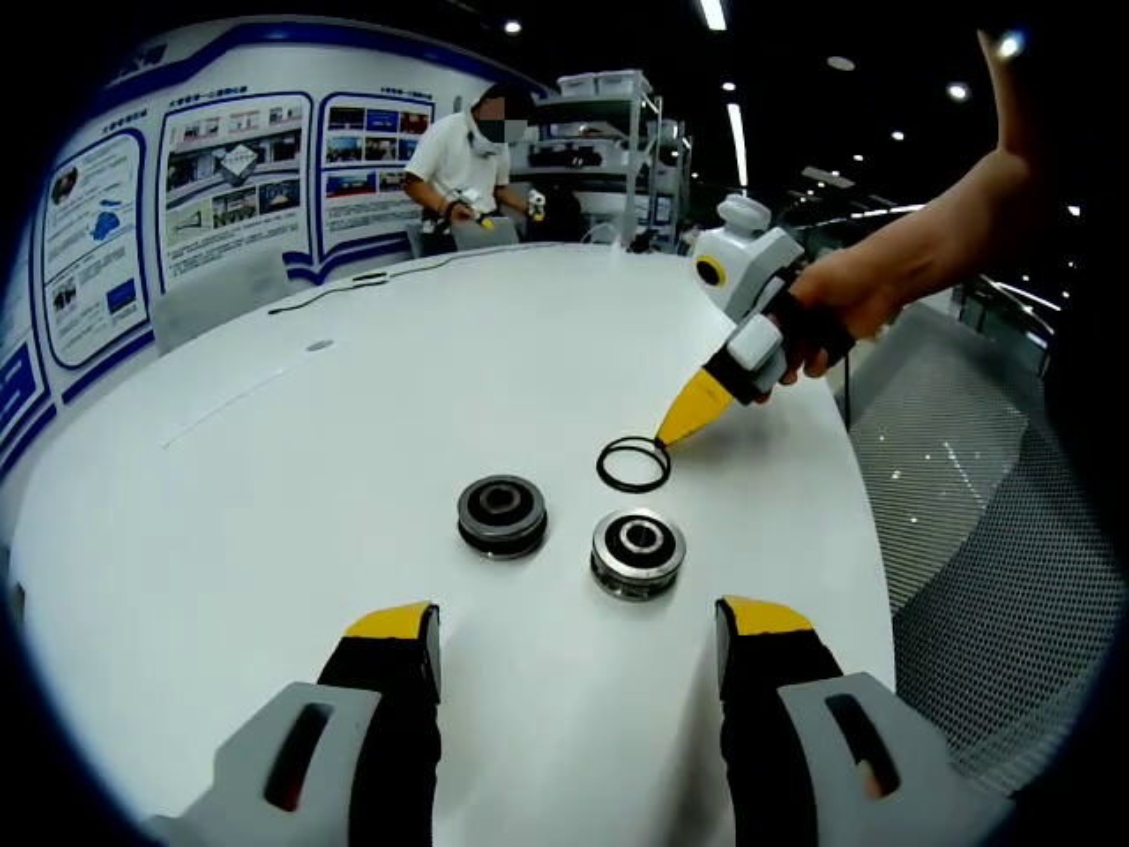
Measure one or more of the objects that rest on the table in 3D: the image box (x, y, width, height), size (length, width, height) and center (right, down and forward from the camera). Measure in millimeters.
1. silver metal bearing: [591, 508, 95, 94]; [39, 35, 21]; [31, 60, 154] mm
2. dark grey metal bearing: [457, 475, 90, 84]; [39, 36, 21]; [-29, 47, 171] mm

